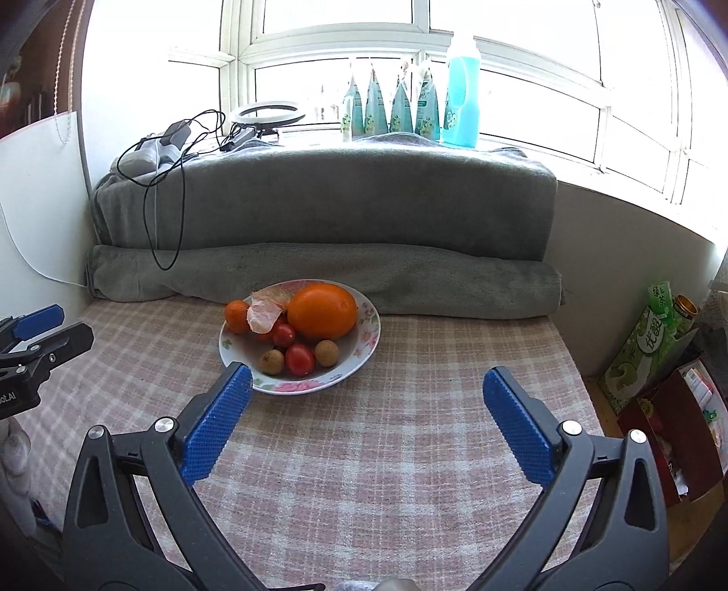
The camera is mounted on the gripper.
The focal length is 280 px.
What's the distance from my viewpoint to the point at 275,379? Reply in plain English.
From where the picture was taken, the point at 275,379 is about 9.9 inches away.

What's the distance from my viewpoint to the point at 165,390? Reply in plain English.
From where the picture was taken, the point at 165,390 is about 9.6 inches away.

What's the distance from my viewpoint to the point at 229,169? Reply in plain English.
From where the picture was taken, the point at 229,169 is about 12.6 inches away.

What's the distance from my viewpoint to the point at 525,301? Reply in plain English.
From where the picture was taken, the point at 525,301 is about 12.8 inches away.

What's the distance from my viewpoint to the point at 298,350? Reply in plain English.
From where the picture was taken, the point at 298,350 is about 10.4 inches away.

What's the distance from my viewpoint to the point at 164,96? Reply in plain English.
From where the picture was taken, the point at 164,96 is about 18.5 inches away.

